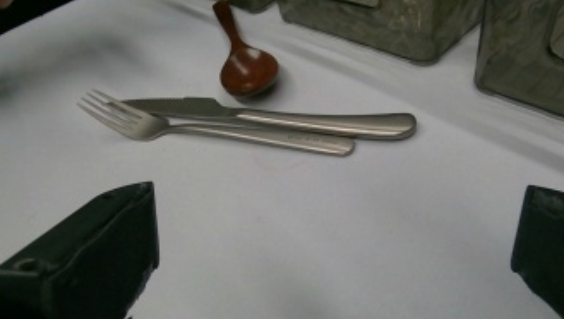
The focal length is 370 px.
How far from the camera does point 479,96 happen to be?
20.5 cm

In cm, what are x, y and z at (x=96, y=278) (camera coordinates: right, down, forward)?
(-3.2, 2.1, 6.5)

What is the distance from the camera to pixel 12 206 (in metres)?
0.25

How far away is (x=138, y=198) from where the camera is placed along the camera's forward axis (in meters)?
0.08

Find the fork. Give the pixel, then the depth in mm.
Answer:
(216, 129), 239 mm

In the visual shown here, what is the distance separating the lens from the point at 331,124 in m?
0.21

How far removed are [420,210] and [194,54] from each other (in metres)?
0.24

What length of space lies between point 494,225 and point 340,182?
72mm

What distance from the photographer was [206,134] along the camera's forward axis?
0.24 metres

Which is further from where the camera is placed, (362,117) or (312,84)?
(312,84)

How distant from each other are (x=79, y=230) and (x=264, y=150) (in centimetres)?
15.9

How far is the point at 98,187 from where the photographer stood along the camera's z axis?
0.24 meters

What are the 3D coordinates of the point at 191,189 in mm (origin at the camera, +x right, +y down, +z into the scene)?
(-52, 17, 216)

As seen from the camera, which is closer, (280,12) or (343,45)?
(343,45)

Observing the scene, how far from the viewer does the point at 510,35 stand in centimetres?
17.5

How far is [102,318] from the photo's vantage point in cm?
6.7

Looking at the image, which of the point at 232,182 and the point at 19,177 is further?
the point at 19,177

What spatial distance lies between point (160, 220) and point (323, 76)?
13.9 cm
